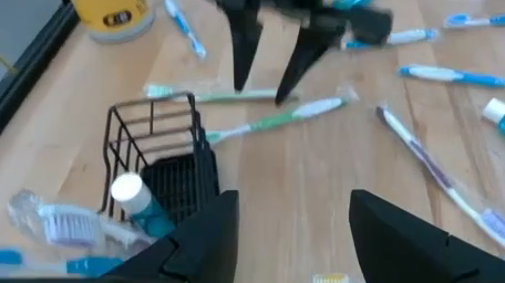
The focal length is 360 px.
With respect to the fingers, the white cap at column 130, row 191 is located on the left.
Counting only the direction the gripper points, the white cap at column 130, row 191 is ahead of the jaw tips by 5 inches.
